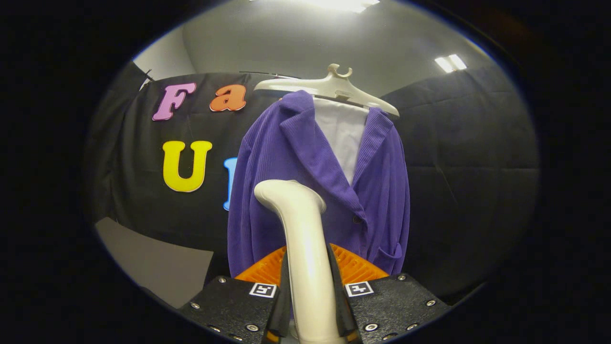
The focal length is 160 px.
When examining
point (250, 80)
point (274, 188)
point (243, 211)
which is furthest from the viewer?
point (250, 80)

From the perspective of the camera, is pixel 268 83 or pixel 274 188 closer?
pixel 274 188

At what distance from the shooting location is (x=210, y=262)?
0.248 meters

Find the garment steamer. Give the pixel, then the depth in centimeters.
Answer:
(305,258), 9.8 centimeters

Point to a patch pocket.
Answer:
(389, 253)

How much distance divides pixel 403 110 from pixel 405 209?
0.749 m

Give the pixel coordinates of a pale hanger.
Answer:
(329, 88)

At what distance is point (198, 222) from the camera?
0.628m

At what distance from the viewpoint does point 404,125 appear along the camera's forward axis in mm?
727

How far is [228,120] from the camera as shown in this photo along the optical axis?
2.345ft

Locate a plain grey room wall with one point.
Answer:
(267, 43)

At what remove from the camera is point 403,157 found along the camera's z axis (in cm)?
32.3

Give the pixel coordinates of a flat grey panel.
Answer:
[152,263]

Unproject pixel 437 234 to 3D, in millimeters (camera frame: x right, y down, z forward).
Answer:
(576, 292, 485)

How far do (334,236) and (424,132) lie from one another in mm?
742

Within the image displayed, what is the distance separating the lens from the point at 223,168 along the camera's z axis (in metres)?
0.705

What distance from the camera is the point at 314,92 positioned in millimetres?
290

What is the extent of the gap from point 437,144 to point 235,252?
0.868 meters

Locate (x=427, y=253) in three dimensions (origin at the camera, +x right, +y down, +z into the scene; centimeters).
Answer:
(56.2, 41.4, 49.7)

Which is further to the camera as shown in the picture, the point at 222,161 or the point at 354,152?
the point at 222,161

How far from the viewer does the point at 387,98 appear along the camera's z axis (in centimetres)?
82.8

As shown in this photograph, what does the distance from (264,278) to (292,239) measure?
45mm
